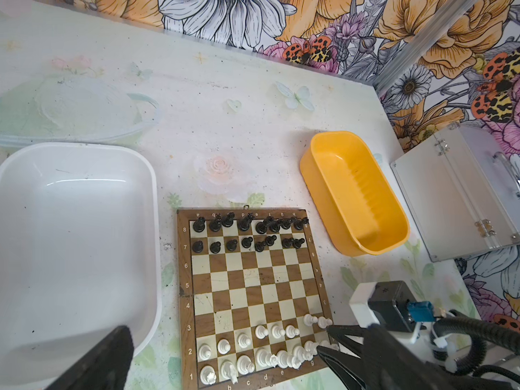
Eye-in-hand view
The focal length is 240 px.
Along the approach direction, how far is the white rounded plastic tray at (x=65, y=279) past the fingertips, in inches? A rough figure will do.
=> Approximately 7 inches
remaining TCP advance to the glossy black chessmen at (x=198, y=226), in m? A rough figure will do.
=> Approximately 0.25 metres
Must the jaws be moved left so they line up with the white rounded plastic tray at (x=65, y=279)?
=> Yes
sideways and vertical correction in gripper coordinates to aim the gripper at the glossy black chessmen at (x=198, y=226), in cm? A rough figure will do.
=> Left by 8 centimetres, then down by 10 centimetres
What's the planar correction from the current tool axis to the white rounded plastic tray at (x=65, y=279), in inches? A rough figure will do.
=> Left by 9 inches, then down by 5 inches
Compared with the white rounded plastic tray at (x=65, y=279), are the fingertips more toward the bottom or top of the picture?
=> Bottom
